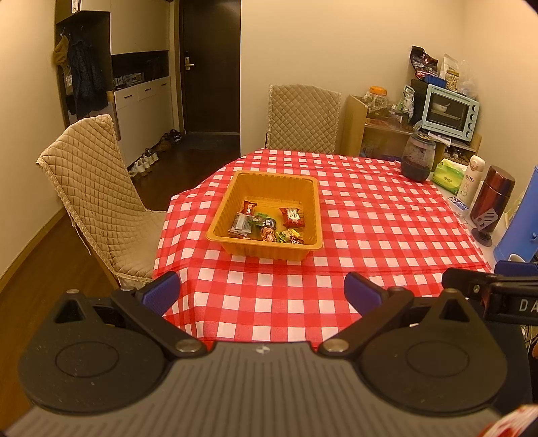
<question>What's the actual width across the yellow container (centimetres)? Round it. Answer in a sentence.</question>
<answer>It's about 22 centimetres across.</answer>
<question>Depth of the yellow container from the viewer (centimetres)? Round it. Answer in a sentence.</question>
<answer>The yellow container sits about 67 centimetres away.</answer>
